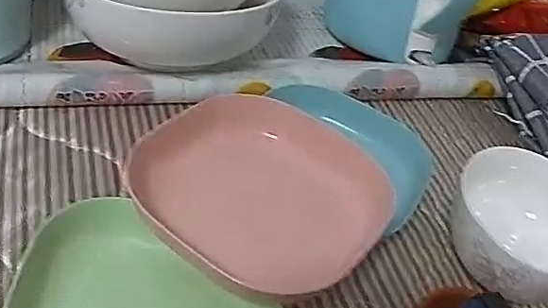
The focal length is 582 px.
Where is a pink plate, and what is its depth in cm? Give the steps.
Position in the image: (261, 202)
Endpoints: (165, 122), (356, 264)
Span in pixels = sqrt((356 - 165)^2 + (264 - 122)^2) = 238 px
True span: about 14.2 cm
Depth = focal length * true span / span in pixels = 582 * 14.2 / 238 = 34.7 cm
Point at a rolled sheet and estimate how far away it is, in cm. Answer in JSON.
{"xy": [167, 79], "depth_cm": 45.2}
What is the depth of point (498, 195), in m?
0.40
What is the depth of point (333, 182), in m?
0.36
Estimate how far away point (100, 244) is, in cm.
33.6
